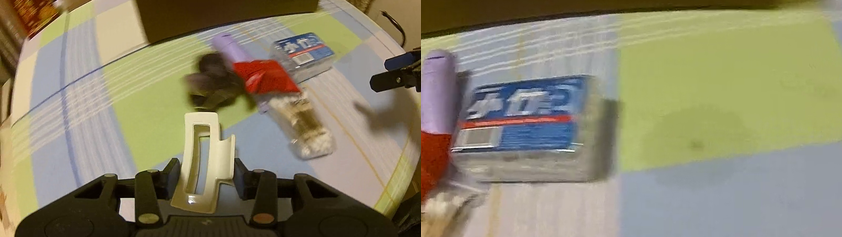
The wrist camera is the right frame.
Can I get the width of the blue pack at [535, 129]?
5.7 cm.
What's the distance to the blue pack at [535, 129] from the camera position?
21.4 cm.
